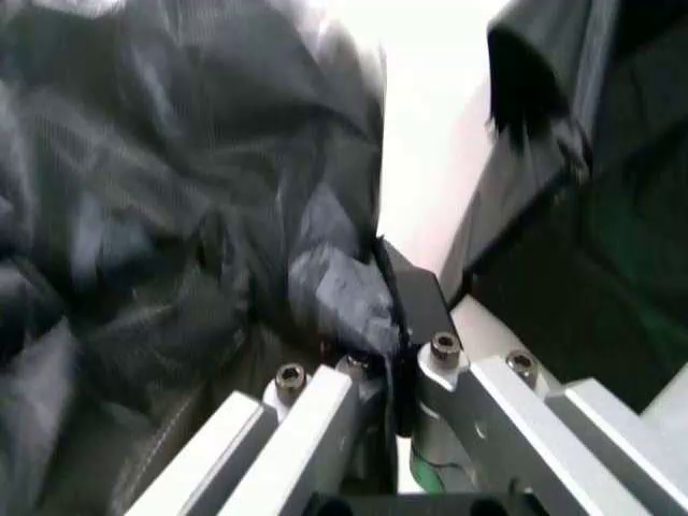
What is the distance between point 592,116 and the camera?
223 millimetres

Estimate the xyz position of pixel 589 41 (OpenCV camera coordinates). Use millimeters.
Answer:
(159, -104, 220)

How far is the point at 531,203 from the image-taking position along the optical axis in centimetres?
27.4

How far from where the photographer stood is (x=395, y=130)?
1.302 feet

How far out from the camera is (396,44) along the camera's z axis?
14.13 inches

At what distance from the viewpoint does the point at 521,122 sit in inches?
12.11

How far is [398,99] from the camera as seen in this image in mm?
378

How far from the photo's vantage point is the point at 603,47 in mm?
218

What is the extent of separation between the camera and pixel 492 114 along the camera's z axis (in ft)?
1.037

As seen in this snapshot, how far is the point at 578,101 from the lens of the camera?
0.737 feet

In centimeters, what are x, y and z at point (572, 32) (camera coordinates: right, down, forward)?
(14.5, -10.5, 21.5)
